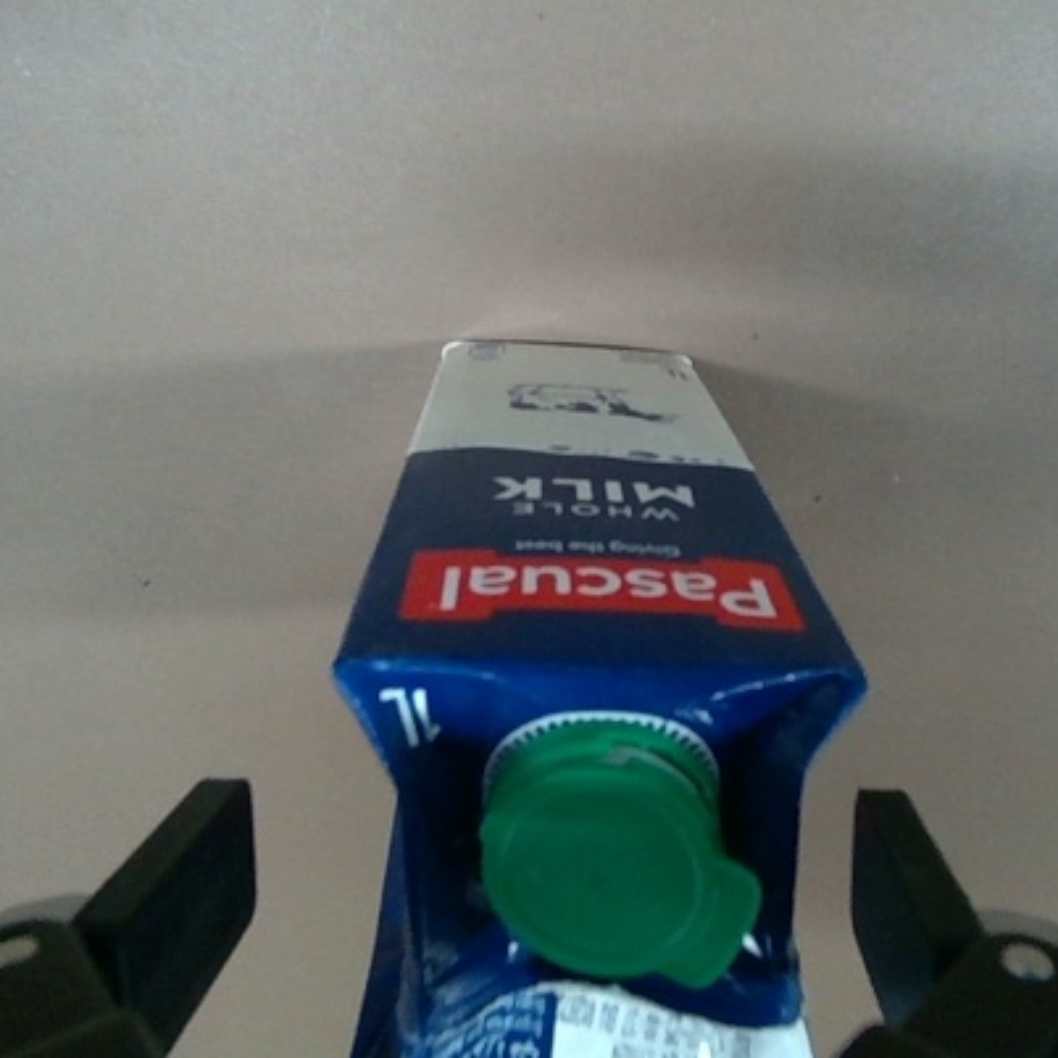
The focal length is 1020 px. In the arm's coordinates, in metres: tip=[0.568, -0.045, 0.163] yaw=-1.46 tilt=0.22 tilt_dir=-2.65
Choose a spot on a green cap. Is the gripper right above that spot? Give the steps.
Green cap: pixel (606, 869)
Where the gripper would land: (554, 844)
Offset right in the picture ≈ 0.006 m
Offset up in the picture ≈ 0.021 m (measured parallel to the ground, though from here the point appears below the landing spot)
Picture right, in the arm's axes = (cos(yaw), sin(yaw)) = (cos(-1.46), sin(-1.46)) = (0.111, -0.994)
Picture up, in the arm's axes = (-sin(yaw), cos(yaw)) = (0.994, 0.111)
Move = offset right × picture right + offset up × picture up = 0.006 × (0.111, -0.994) + 0.021 × (0.994, 0.111) = (0.022, -0.004) m
Target = tip + move = (0.568, -0.045) + (0.022, -0.004) = (0.590, -0.049) m
Length of the move = √(0.022² + (-0.004)²) = 0.022 m
Lined up (within 0.02 m)? 0.022 ≥ 0.02, so no
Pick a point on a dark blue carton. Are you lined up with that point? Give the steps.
Dark blue carton: pixel (596, 669)
Where the gripper would land: (554, 844)
Offset right in the picture ≈ 0.007 m
Offset up in the picture ≈ 0.043 m
Picture right, in the arm's axes = (cos(yaw), sin(yaw)) = (cos(-1.46), sin(-1.46)) = (0.111, -0.994)
Picture up, in the arm's axes = (-sin(yaw), cos(yaw)) = (0.994, 0.111)
Move = offset right × picture right + offset up × picture up = 0.007 × (0.111, -0.994) + 0.043 × (0.994, 0.111) = (0.044, -0.002) m
Target = tip + move = (0.568, -0.045) + (0.044, -0.002) = (0.612, -0.047) m
Length of the move = √(0.044² + (-0.002)²) = 0.044 m
Lined up (within 0.02 m)? 0.044 ≥ 0.02, so no
